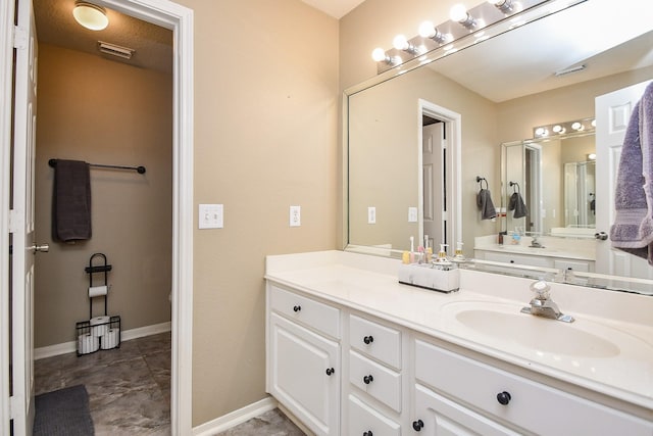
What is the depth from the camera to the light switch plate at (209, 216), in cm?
164.8
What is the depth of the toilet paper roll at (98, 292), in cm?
269.2
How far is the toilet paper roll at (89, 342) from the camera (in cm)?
260.5
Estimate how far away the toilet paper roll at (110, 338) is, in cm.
270.5
